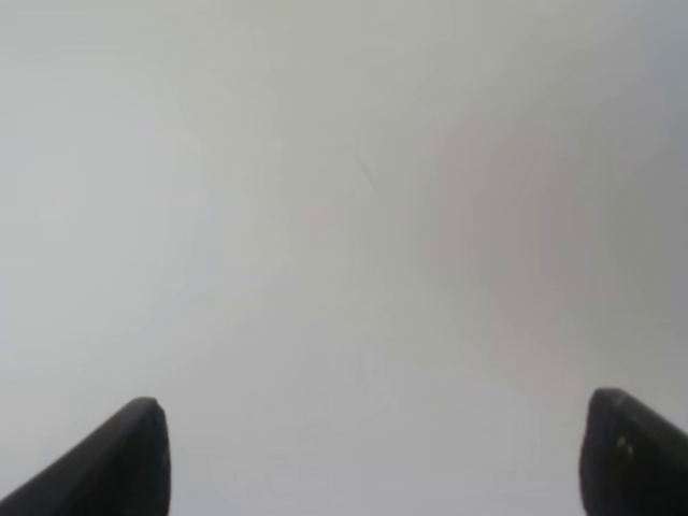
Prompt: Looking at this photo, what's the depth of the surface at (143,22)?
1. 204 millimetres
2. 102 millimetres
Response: 1. 204 millimetres

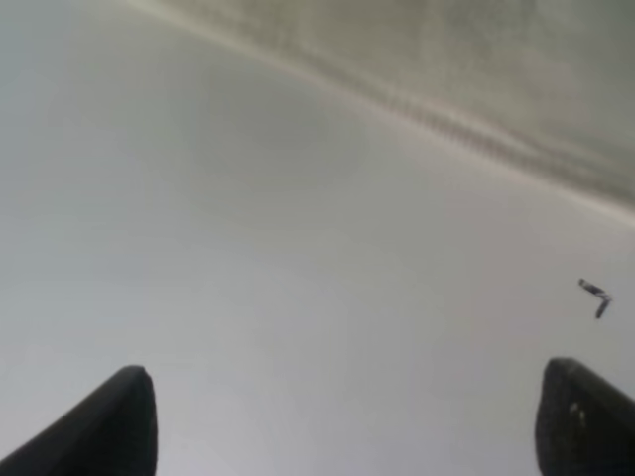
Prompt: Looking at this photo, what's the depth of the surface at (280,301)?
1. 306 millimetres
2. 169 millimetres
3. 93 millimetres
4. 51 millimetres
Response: 2. 169 millimetres

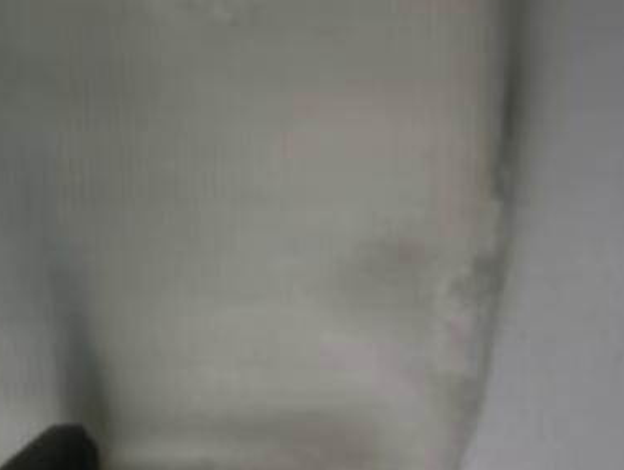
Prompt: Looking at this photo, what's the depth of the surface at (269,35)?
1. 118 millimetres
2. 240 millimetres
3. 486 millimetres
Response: 1. 118 millimetres

